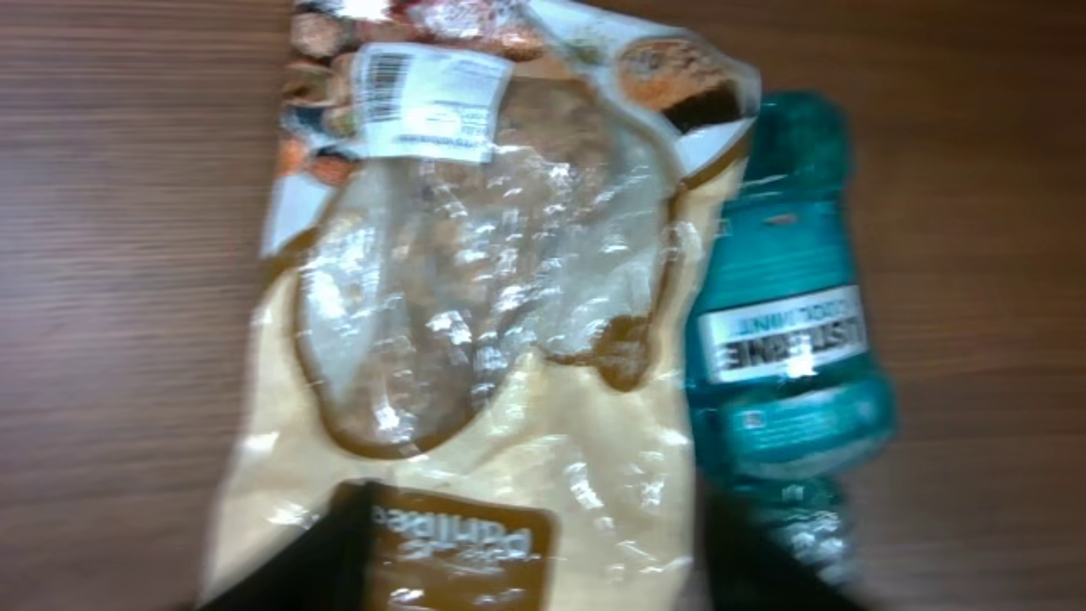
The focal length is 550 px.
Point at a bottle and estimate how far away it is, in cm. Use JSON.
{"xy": [789, 396], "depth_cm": 17.9}
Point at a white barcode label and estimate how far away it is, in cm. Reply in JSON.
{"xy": [431, 87], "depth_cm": 18.5}
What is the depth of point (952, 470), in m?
0.227
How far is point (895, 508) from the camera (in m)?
0.223
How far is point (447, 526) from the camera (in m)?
0.192
